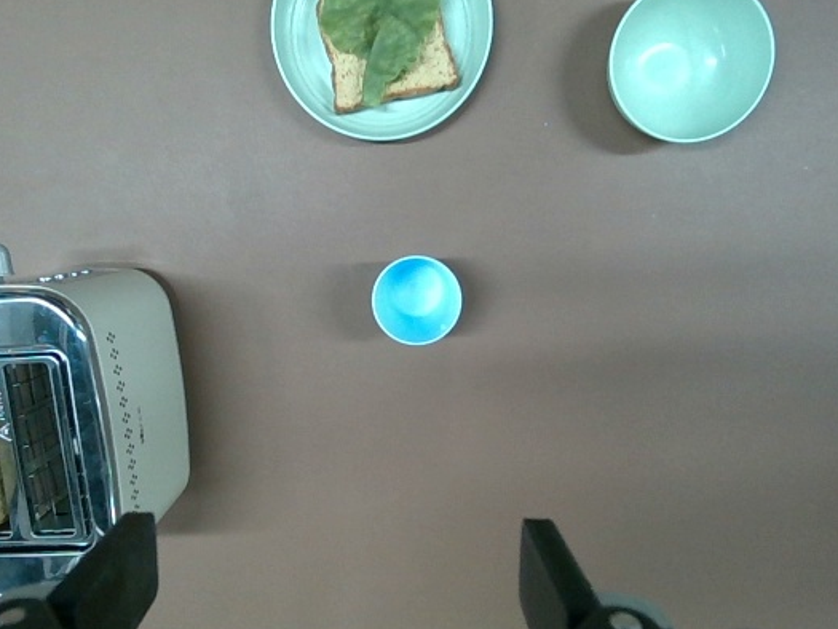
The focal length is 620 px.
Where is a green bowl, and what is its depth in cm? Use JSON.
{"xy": [690, 63], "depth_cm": 55.3}
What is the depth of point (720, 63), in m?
0.544
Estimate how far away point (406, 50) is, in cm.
53.8
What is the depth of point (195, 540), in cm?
67.1
